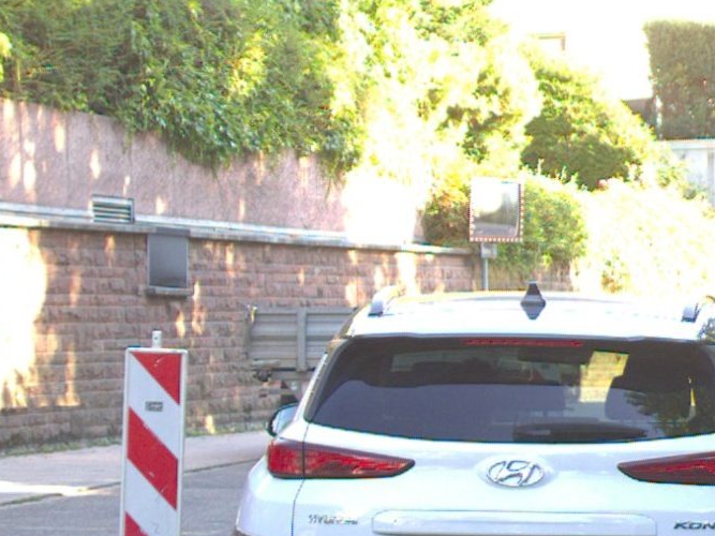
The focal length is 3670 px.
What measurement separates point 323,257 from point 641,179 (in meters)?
25.5

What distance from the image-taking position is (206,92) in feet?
143

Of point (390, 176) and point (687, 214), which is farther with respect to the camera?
point (687, 214)

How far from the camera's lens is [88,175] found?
131 ft

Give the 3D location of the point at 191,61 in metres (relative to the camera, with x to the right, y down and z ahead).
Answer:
(-1.94, -2.39, 43.16)

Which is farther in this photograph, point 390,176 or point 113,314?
point 390,176

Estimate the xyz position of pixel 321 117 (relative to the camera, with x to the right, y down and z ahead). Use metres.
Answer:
(-0.48, -1.95, 48.17)

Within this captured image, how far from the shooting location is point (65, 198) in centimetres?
3918

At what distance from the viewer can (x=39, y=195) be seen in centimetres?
3830

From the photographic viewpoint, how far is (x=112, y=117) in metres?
40.9

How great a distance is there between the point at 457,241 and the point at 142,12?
13.9 metres

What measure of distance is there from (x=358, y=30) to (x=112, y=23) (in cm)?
1101

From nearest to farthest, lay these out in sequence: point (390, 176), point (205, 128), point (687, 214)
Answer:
1. point (205, 128)
2. point (390, 176)
3. point (687, 214)

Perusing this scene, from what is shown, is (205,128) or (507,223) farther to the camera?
(507,223)

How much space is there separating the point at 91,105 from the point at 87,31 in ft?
2.74

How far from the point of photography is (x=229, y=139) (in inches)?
1754

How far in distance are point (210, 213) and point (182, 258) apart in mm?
3239

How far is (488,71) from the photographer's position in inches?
2618

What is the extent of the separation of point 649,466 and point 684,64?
226 ft

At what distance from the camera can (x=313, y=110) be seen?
47912 millimetres

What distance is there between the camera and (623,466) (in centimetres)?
1017

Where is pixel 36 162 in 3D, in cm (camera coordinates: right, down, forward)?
(-331, -109, 3837)

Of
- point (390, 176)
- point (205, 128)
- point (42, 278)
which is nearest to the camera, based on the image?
point (42, 278)
